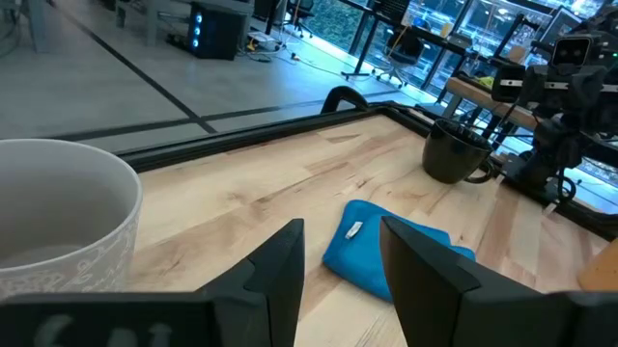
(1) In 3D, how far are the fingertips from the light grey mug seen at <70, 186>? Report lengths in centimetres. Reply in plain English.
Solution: Something like 20 centimeters.
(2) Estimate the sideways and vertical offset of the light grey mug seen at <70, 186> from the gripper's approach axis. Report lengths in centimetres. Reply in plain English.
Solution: Move 17 centimeters to the left and 2 centimeters down.
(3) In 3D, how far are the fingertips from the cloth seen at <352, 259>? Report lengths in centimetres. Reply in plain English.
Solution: Something like 21 centimeters.
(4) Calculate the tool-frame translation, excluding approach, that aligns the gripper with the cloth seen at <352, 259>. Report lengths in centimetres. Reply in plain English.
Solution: To line the gripper up with the cloth seen at <352, 259> in its own frame, it should move 3 centimeters to the right and 13 centimeters down.
